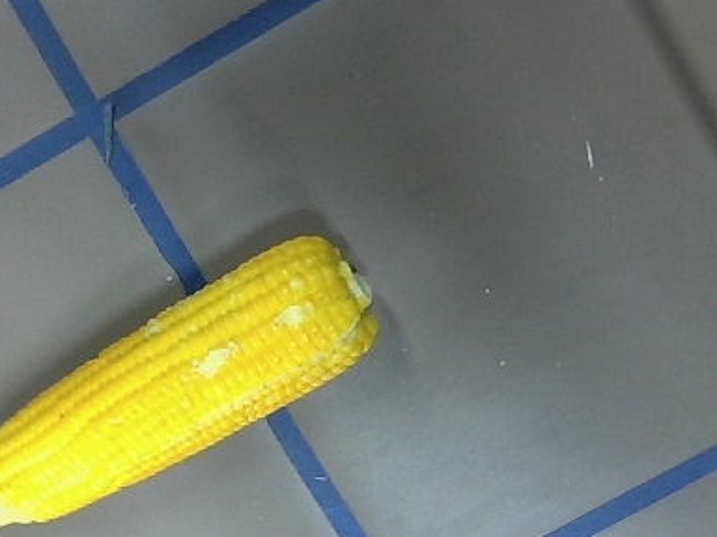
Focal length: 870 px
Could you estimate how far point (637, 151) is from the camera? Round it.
33 cm.
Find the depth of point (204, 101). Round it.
32 cm.
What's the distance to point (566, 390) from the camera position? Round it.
35 cm.
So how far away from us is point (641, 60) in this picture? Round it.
33 cm.
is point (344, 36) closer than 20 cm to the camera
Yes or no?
No.
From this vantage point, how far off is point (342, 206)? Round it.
33 cm.
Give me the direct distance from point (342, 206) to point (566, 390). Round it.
12 cm.
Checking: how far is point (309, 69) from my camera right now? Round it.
32 cm.
